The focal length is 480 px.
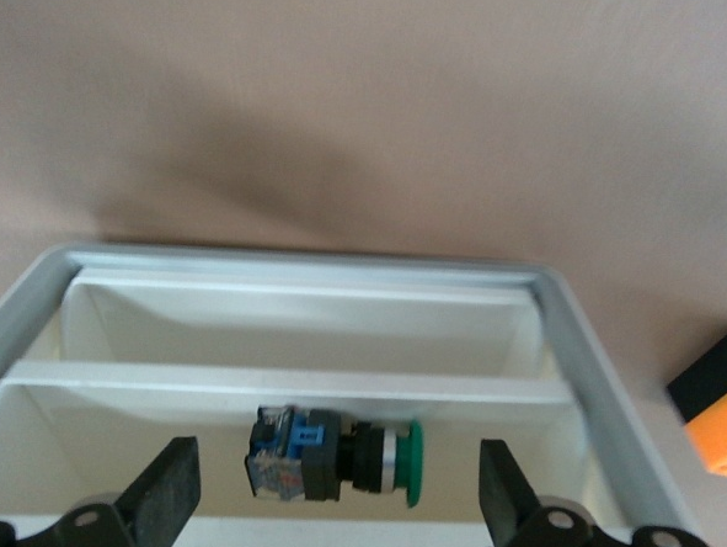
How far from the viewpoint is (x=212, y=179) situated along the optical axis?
0.248m

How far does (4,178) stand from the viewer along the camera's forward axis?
251mm

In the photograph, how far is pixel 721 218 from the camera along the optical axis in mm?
251

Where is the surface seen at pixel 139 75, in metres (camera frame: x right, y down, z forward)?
(-0.101, -0.089, 0.217)

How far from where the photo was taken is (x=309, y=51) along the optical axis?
0.684ft

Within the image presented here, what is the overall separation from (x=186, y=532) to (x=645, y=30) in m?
0.258

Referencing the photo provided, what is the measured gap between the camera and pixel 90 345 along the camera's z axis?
10.24 inches

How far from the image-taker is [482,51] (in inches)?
8.11

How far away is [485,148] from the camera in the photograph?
23.3cm

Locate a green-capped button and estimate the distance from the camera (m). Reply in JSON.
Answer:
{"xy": [341, 458], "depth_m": 0.209}

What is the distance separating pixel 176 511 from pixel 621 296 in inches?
10.45

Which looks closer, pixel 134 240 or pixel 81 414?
pixel 81 414

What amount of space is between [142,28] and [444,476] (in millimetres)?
248

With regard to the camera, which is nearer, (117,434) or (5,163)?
(117,434)

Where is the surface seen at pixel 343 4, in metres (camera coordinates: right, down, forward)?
(-0.008, -0.110, 0.197)

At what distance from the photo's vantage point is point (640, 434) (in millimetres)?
187

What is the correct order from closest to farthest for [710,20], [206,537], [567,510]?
[567,510] → [206,537] → [710,20]

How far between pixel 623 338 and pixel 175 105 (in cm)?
29.7
